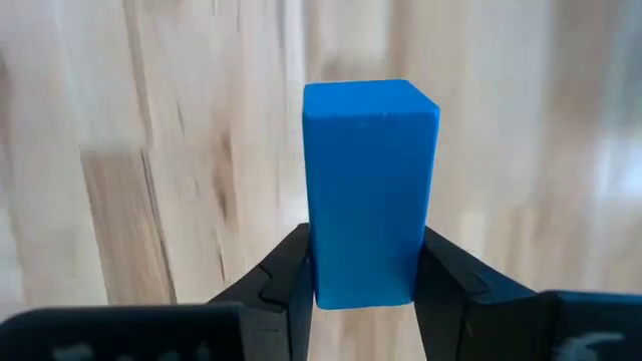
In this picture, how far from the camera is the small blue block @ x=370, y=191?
Along the camera's viewing axis, the small blue block @ x=370, y=191 is 7.7 cm out.
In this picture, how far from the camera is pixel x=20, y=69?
Along the camera's viewing axis, pixel x=20, y=69 is 17.7 cm out.
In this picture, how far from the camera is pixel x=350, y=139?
Along the camera's viewing axis, pixel x=350, y=139 is 7.1 cm out.
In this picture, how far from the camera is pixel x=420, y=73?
Along the camera's viewing axis, pixel x=420, y=73 is 17.9 cm out.
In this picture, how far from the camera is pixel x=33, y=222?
Along the camera's viewing axis, pixel x=33, y=222 is 19.3 cm out.
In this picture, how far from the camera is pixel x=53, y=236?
Along the camera's viewing axis, pixel x=53, y=236 is 19.5 cm out.
